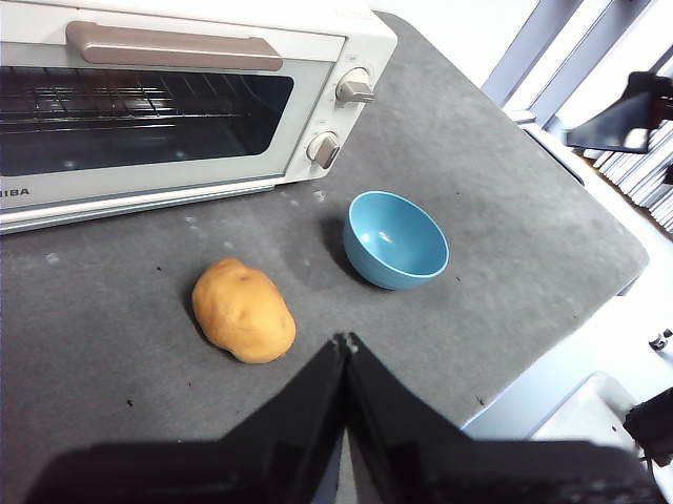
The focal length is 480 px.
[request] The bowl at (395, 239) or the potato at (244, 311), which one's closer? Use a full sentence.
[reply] Comparing the potato at (244, 311) and the bowl at (395, 239), the smaller distance from the camera belongs to the potato.
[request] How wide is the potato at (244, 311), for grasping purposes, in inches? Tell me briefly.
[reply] The potato at (244, 311) measures 2.6in across.
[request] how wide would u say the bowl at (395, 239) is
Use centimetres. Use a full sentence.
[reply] The real-world width of the bowl at (395, 239) is close to 11.9cm.
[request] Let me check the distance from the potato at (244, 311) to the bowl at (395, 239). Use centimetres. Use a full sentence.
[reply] The potato at (244, 311) and the bowl at (395, 239) sit about 24.6cm from each other.
